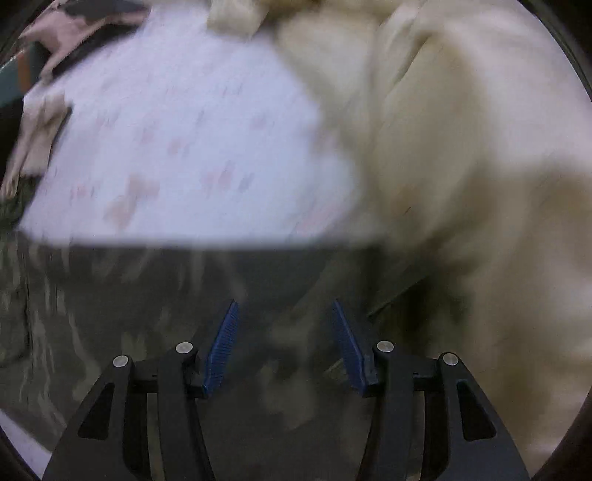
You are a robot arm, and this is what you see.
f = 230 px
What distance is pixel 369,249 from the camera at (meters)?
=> I'd say 0.209 meters.
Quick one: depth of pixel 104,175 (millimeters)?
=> I'd say 196 millimeters.
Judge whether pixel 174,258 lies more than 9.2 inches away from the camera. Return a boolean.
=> False
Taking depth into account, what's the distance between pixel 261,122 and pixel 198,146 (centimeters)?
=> ~8.6 centimeters
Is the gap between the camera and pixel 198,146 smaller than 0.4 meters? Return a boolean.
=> True
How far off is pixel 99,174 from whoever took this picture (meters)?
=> Estimated at 0.194 meters.
